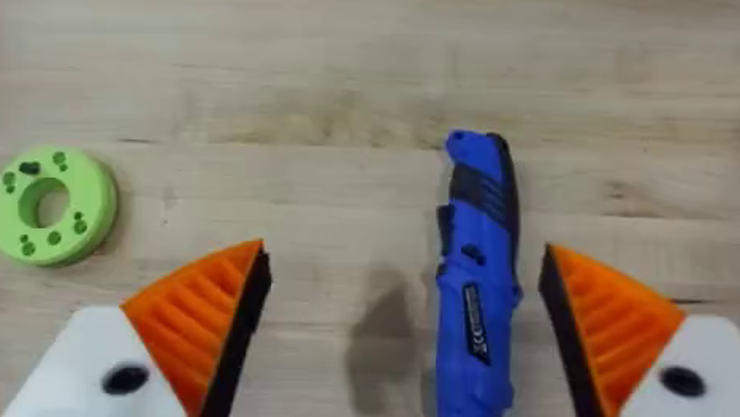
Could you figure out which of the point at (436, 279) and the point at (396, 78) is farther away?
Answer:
The point at (396, 78).
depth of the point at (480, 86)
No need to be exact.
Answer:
~44 cm.
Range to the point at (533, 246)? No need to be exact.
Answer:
~41 cm.
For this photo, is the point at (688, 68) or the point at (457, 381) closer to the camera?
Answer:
The point at (457, 381).
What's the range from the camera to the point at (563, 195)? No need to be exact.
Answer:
~41 cm.
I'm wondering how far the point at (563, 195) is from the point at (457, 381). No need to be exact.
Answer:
~16 cm.
